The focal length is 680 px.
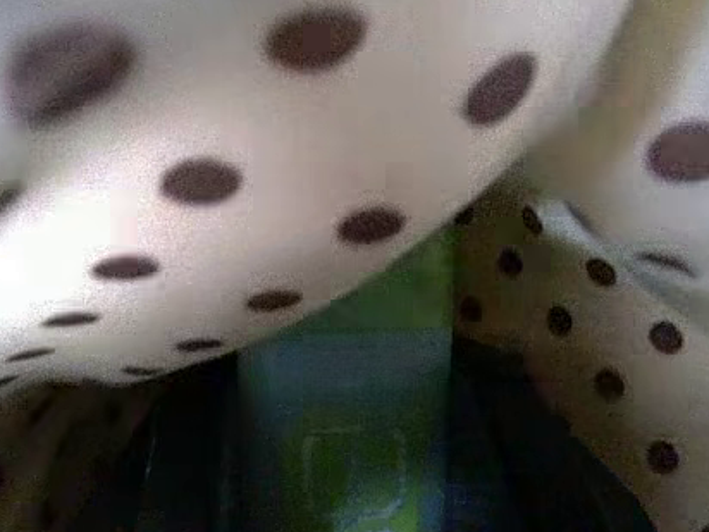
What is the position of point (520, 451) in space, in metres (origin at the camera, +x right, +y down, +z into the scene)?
(0.017, 0.019, 0.071)

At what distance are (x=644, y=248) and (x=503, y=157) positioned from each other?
20 mm

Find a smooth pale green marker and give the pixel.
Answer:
(348, 522)

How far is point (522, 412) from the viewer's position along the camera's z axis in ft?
0.250

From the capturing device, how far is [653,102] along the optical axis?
58mm

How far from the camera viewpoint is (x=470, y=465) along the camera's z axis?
7.3 centimetres

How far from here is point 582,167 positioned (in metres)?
0.066

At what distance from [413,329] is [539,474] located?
2.1cm

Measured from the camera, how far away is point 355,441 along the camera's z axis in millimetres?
77

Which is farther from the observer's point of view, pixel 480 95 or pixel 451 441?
pixel 451 441

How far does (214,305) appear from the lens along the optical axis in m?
0.065

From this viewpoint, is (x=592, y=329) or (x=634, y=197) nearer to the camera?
(x=634, y=197)

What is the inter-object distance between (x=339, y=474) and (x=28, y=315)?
1.50 inches

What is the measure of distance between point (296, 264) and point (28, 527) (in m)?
0.054

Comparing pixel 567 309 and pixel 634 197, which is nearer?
pixel 634 197

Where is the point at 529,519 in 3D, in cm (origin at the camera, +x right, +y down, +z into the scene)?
(1.7, 2.4, 6.6)

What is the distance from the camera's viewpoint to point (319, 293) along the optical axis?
0.226ft

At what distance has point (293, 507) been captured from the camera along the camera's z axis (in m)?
0.076
